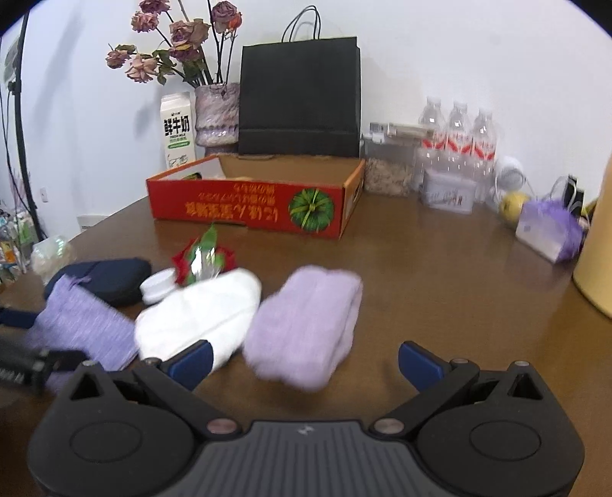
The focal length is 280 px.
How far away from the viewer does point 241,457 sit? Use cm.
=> 4.5 centimetres.
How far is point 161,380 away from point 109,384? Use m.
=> 0.017 metres.
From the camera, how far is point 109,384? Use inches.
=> 2.5 inches.
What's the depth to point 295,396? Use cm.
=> 17.1 centimetres.
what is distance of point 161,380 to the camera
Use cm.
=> 7.3 centimetres.
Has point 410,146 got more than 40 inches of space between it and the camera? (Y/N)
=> N.
